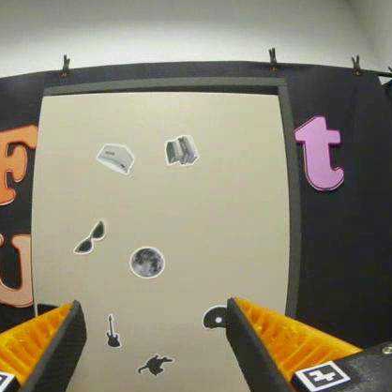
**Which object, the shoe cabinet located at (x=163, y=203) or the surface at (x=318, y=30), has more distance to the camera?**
surface at (x=318, y=30)

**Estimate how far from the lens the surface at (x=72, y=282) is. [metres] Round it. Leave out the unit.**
0.30

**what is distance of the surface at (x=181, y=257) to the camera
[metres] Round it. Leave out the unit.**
0.30

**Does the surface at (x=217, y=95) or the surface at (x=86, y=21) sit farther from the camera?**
surface at (x=86, y=21)

